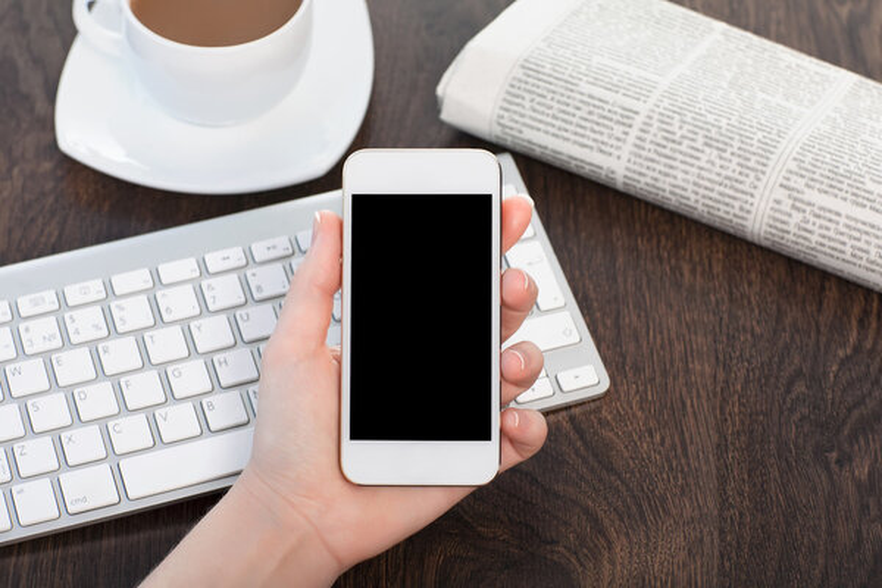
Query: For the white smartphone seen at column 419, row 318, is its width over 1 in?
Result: yes
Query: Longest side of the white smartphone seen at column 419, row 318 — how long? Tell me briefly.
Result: around 5.2 in
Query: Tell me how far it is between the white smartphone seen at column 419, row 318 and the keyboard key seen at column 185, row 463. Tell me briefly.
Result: Estimated: 4.5 in.
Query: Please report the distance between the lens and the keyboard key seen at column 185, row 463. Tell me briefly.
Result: I'd estimate 21.5 in.
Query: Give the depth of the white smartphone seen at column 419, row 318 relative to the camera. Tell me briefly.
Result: It's roughly 21.1 in from the lens.
